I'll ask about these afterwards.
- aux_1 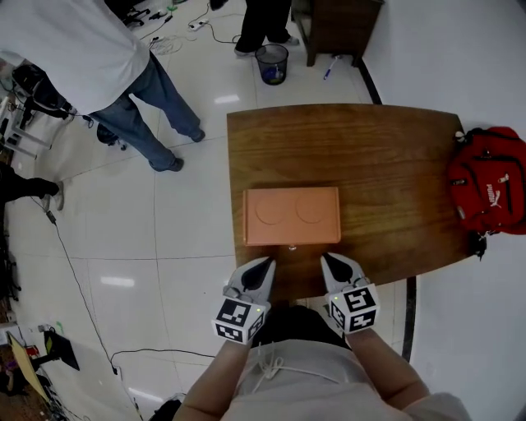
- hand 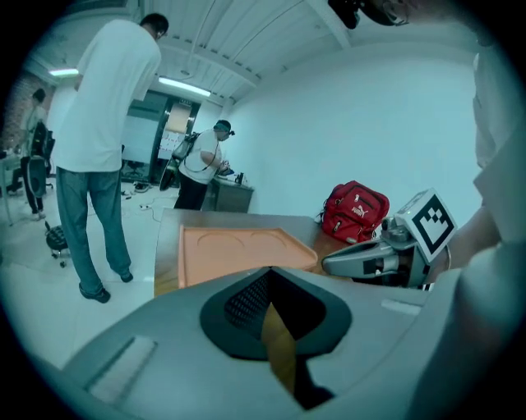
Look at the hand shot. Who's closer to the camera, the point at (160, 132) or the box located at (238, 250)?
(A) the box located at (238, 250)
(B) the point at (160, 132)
A
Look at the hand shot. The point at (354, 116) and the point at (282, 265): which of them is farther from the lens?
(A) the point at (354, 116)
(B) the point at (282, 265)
A
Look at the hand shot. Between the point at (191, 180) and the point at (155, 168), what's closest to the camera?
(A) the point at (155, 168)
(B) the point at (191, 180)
B
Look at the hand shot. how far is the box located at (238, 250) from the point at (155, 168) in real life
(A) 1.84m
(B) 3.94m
B
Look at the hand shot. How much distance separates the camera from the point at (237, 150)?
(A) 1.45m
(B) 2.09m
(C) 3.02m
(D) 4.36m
B
